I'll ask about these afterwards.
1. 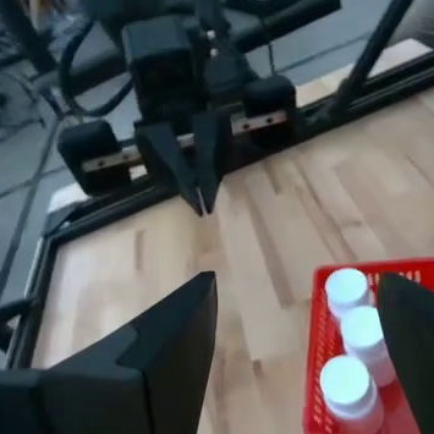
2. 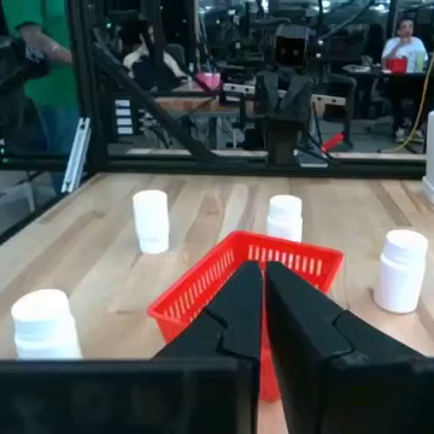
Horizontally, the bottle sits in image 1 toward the right.
